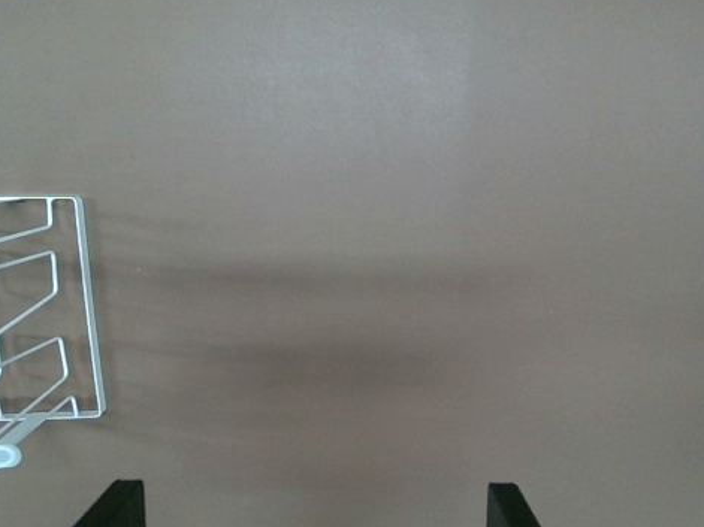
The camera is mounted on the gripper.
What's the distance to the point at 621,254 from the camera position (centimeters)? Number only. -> 57.5
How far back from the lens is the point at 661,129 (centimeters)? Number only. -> 55.1
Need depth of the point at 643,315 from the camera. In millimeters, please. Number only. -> 588
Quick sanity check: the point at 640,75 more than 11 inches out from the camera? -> yes
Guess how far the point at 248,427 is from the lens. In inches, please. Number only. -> 23.7
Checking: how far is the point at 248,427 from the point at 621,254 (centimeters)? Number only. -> 41.8
